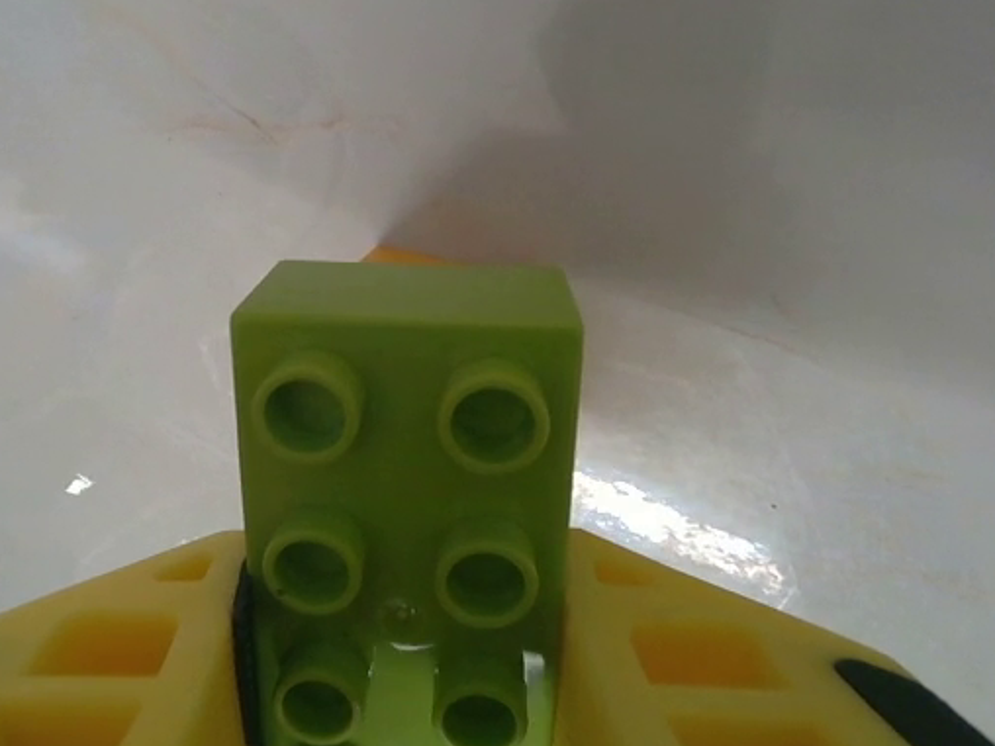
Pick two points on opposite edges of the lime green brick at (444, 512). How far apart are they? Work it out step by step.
Actual size ≈ 3.2 cm
Opposite edges: (245, 512), (567, 512)
Apparent size = 567 - 245 = 322 px
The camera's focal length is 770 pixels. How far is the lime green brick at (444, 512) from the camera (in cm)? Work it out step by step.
Depth = focal length * actual size / apparent size = 770 * 3.2 / 322 = 7.7 cm
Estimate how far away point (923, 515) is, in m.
0.118
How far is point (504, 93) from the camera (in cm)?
11.6
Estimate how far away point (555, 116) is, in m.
0.115
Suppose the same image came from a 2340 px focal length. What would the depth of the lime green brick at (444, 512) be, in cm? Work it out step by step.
Depth = focal length * actual size / apparent size = 2340 * 3.2 / 322 = 23.3 cm
